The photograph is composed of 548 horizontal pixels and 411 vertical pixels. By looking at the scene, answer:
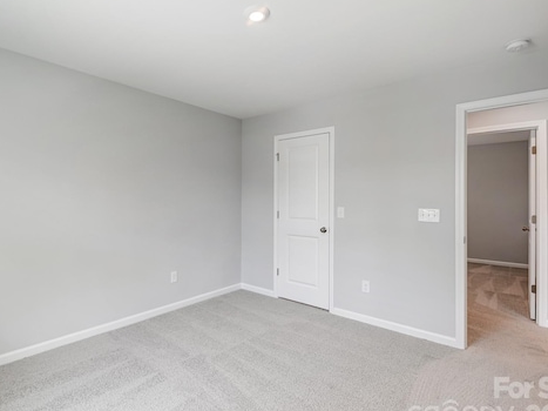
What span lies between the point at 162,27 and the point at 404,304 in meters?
3.16

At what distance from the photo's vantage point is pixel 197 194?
384cm

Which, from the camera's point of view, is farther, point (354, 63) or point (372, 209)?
point (372, 209)

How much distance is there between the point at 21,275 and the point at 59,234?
1.35 ft

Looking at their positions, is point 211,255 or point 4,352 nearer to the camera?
point 4,352

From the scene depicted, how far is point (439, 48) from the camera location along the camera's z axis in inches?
99.1

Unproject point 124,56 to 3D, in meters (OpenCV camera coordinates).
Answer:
(-1.22, -1.21, 2.41)

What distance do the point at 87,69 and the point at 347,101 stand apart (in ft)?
8.60

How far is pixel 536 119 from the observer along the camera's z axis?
3.65 meters

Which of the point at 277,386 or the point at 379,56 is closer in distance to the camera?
the point at 277,386

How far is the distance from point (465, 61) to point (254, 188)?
262 centimetres

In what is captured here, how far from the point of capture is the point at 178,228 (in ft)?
11.9

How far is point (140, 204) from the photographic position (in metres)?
3.20

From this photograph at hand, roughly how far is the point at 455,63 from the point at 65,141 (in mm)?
3410

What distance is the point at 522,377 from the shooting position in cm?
252

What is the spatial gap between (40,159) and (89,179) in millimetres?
432

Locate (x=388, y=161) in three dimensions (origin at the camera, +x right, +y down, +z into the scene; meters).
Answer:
(1.12, -0.45, 3.30)

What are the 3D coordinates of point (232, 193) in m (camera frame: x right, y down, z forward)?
(-0.59, -0.18, 4.34)

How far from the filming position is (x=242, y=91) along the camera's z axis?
130 inches

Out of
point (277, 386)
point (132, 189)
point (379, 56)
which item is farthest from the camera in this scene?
point (132, 189)

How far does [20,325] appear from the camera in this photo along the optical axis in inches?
92.5

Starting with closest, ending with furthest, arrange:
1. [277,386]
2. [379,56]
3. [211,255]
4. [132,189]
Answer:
[277,386] → [379,56] → [132,189] → [211,255]

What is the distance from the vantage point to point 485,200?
7.04 metres
